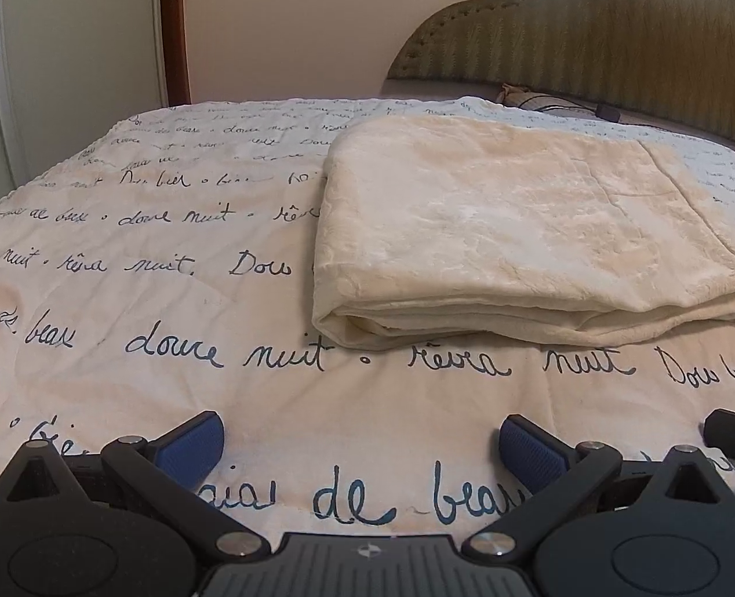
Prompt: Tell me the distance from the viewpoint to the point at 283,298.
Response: 204 millimeters.

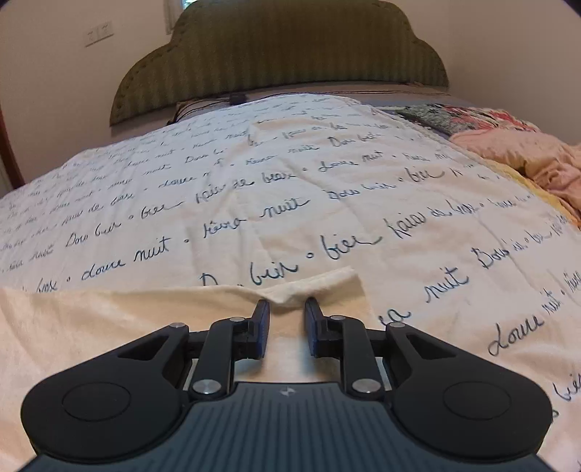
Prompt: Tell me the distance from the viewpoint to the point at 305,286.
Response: 141 millimeters.

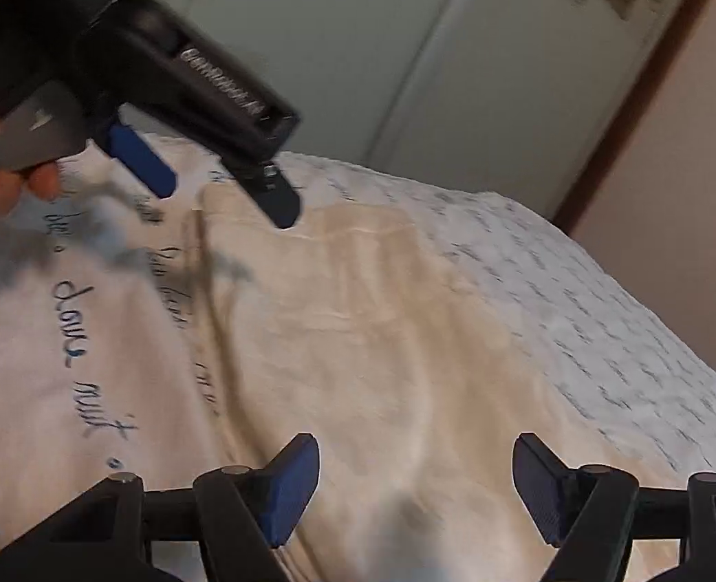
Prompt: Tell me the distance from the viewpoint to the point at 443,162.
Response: 1163 millimeters.

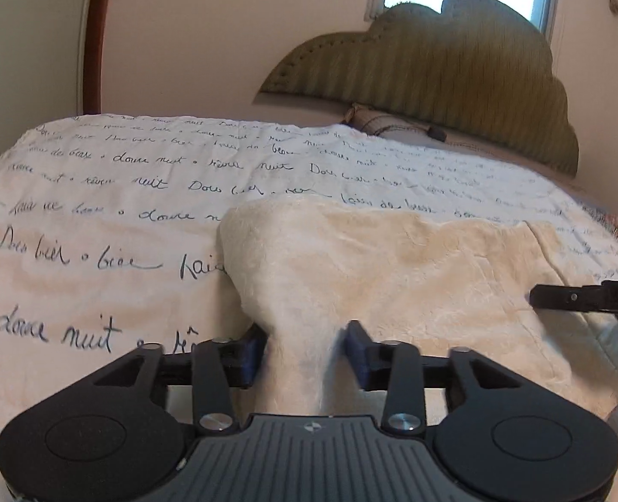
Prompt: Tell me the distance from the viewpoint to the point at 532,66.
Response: 1234 millimeters.

